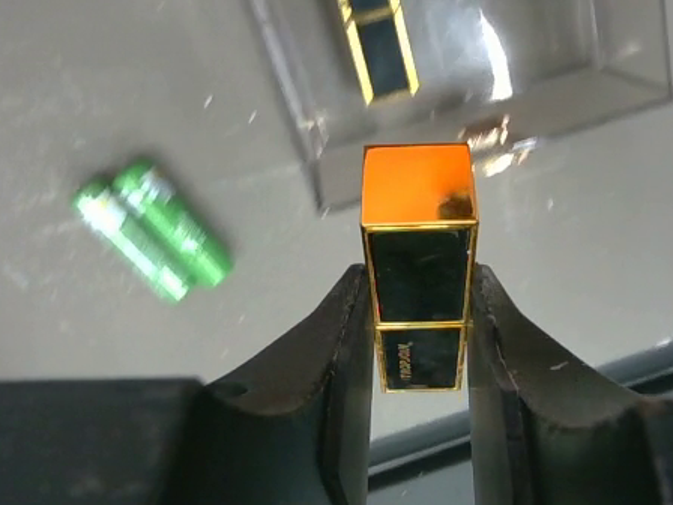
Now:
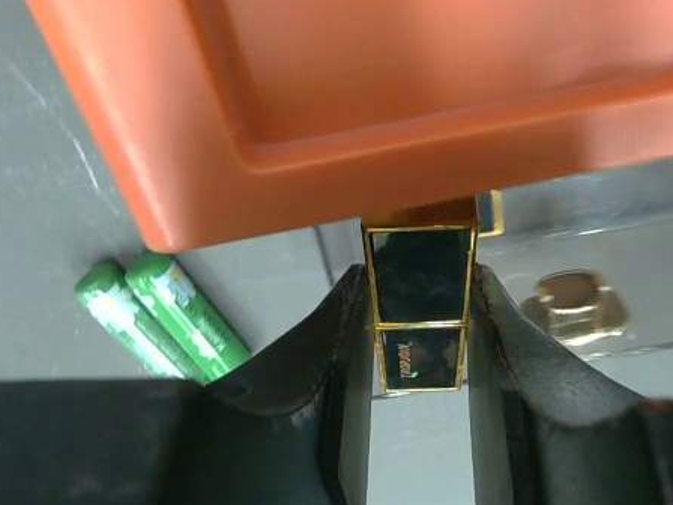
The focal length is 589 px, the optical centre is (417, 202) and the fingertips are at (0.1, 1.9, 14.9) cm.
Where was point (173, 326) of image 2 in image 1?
[156, 227]
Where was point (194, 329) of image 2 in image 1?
[175, 227]
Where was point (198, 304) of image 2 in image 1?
[177, 201]
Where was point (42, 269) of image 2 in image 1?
[39, 193]
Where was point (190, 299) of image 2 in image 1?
[169, 198]
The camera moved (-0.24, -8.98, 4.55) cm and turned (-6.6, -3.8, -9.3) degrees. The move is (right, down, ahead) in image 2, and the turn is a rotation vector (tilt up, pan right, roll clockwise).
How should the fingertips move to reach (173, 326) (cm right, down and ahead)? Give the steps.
In image 1: (156, 227)
Lens distortion: small
With the camera's turn undone = (156, 227) rotated by (6.6, 3.8, 9.3) degrees = (205, 121)
Parallax in y = 121 - 326 = -205 px
Pixels from centre = 121 - 202 = -81 px
Depth = (focal length * move down - pixels from centre * move ahead) / parallax = (589 * (-8.98) - (-81) * 4.55) / (-205) = (-5289.22 - (-368.55)) / (-205) = -4920.67 / (-205) = 24.0 cm
Right of the camera = (x - centre x) * depth / focal length = (173 - 417) * 24.0 / 589 = -9.9 cm
Down from the camera = (y - centre y) * depth / focal length = (326 - 202) * 24.0 / 589 = 5.1 cm
Offset = (right, down, depth) - fingertips = (-9.9, 5.1, 24.0) - (0.1, 1.9, 14.9) = (-10.0, 3.2, 9.1) cm
Is that point where the fingertips would close? no
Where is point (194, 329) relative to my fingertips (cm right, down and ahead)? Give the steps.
In image 1: (175, 227)
Lens distortion: small
With the camera's turn undone = (175, 227) rotated by (6.6, 3.8, 9.3) degrees = (223, 124)
Parallax in y = 124 - 329 = -205 px
Pixels from centre = 124 - 202 = -78 px
Depth = (focal length * move down - pixels from centre * move ahead) / parallax = (589 * (-8.98) - (-78) * 4.55) / (-205) = (-5289.22 - (-354.9)) / (-205) = -4934.32 / (-205) = 24.1 cm
Right of the camera = (x - centre x) * depth / focal length = (194 - 417) * 24.1 / 589 = -9.1 cm
Down from the camera = (y - centre y) * depth / focal length = (329 - 202) * 24.1 / 589 = 5.2 cm
Offset = (right, down, depth) - fingertips = (-9.1, 5.2, 24.1) - (0.1, 1.9, 14.9) = (-9.2, 3.3, 9.2) cm
Is that point where the fingertips would close? no
